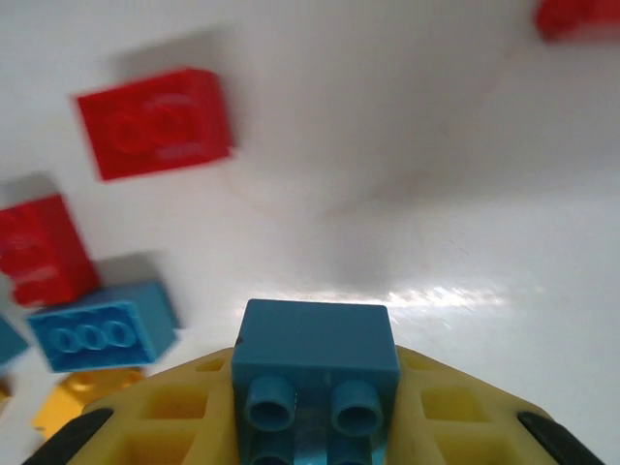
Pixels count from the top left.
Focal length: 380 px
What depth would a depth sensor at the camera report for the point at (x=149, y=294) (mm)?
167 millimeters

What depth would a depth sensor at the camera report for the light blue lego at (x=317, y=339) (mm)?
76 millimeters

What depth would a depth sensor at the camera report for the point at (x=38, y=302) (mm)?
175 millimeters

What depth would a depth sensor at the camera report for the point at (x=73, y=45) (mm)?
152 millimeters

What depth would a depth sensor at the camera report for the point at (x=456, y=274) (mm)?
143 millimeters

